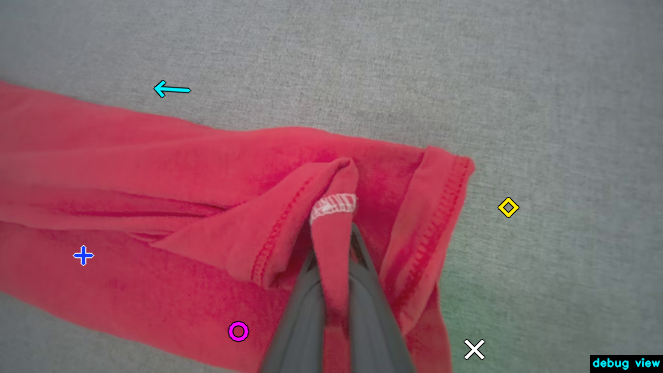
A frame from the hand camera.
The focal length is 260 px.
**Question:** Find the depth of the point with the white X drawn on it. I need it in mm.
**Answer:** 107

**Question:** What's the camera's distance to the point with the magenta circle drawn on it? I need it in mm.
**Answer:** 110

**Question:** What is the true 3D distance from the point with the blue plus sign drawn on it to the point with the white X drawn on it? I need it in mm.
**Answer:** 192

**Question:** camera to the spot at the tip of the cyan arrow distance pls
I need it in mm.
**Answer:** 157

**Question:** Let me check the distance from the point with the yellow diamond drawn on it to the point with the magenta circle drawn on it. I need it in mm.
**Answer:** 134

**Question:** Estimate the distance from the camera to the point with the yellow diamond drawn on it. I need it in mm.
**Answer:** 118

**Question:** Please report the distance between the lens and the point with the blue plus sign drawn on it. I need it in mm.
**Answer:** 125

